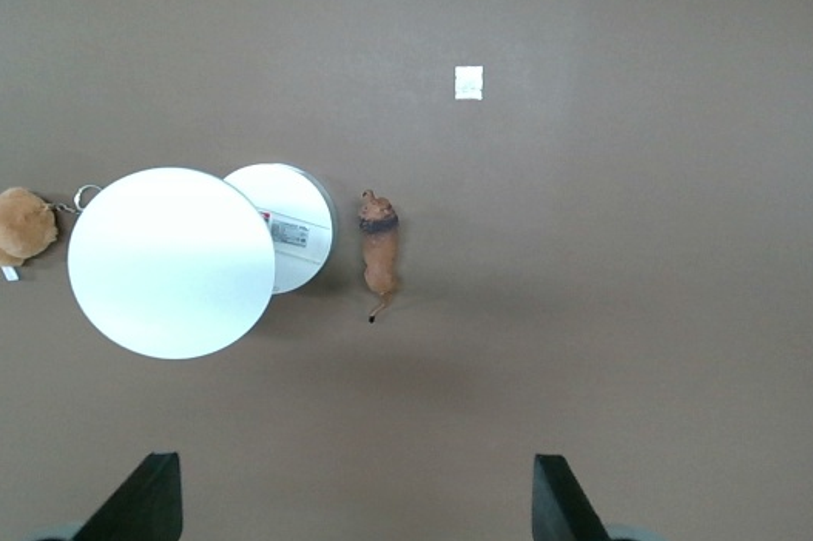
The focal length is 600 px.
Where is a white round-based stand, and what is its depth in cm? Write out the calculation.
Pixel: (170, 262)
Edges: (68, 263), (273, 263)
Size in the image = 273 - 68 = 205 px
Actual size: about 11.9 cm
Depth = focal length * actual size / size in the image = 600 * 11.9 / 205 = 34.8 cm
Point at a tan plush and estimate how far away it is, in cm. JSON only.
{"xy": [13, 228], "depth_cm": 53.9}
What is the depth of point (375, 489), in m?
0.599
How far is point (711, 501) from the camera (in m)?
0.591
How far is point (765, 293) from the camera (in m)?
0.560
